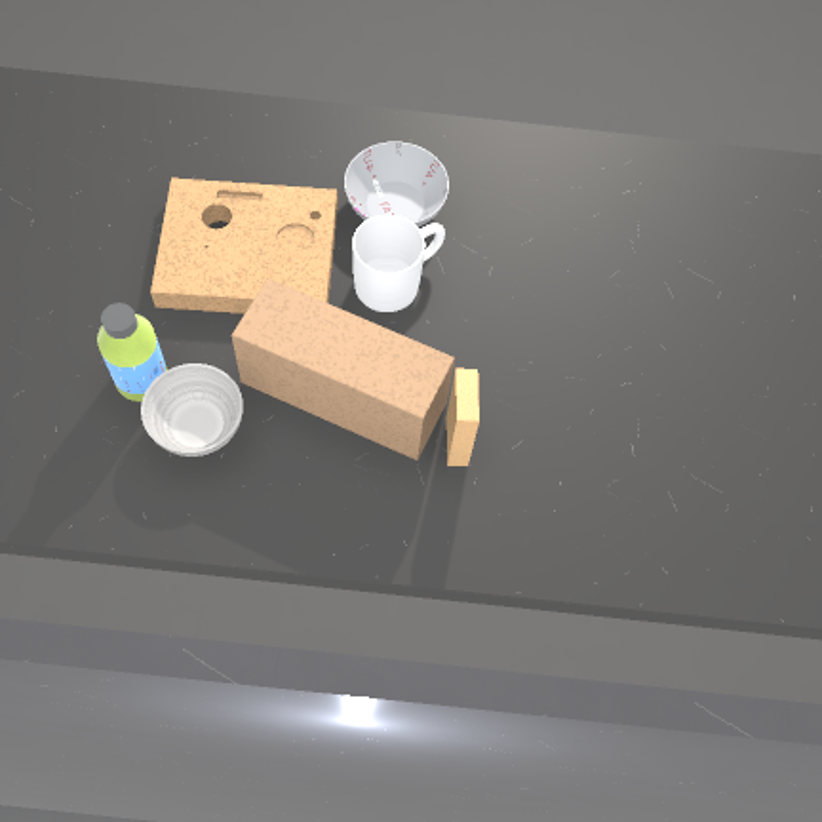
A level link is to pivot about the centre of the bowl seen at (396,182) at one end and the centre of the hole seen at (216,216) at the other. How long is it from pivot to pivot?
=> around 193 mm
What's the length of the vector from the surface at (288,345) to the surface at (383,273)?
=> around 130 mm
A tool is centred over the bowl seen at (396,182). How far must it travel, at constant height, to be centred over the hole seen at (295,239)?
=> around 125 mm
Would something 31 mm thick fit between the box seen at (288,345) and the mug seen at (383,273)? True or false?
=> true
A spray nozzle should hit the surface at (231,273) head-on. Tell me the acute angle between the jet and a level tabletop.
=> around 90°
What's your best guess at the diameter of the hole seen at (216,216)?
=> around 32 mm
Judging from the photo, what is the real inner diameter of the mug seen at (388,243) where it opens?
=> around 68 mm
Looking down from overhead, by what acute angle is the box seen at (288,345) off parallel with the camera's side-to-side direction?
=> around 25°
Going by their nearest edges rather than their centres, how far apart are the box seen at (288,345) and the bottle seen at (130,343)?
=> around 73 mm
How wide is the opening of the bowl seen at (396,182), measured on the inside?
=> around 108 mm
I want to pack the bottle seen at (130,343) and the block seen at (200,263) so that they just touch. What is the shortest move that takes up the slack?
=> around 57 mm
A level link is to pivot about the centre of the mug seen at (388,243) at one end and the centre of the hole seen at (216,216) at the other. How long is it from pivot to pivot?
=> around 189 mm
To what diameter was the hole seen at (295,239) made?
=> around 40 mm
